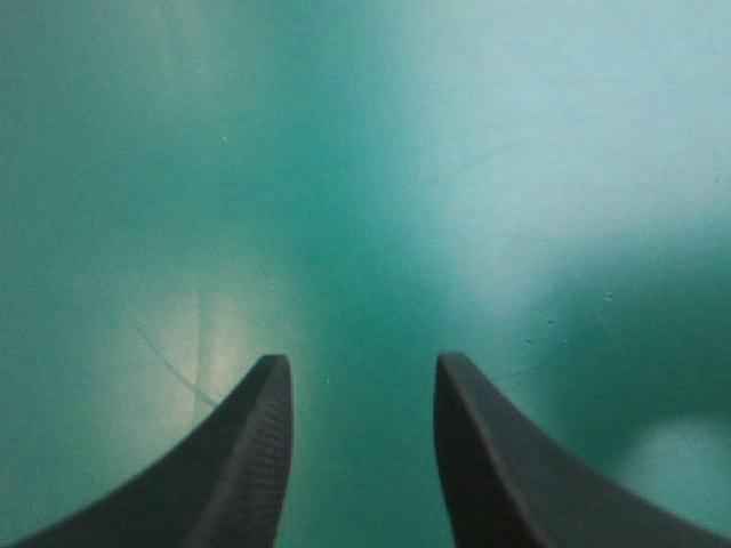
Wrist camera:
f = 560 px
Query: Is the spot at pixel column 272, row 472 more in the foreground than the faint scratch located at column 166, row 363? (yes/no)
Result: Yes
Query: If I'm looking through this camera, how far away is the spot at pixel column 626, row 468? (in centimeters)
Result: Close to 26 centimeters.
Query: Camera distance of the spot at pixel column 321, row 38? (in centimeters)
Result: The spot at pixel column 321, row 38 sits about 30 centimeters away.
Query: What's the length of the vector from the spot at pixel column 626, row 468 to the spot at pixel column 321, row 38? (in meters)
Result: It's about 0.26 meters.
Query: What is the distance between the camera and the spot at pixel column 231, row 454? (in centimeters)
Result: Somewhere near 8 centimeters.
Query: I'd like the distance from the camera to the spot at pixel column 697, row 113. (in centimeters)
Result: That's 27 centimeters.
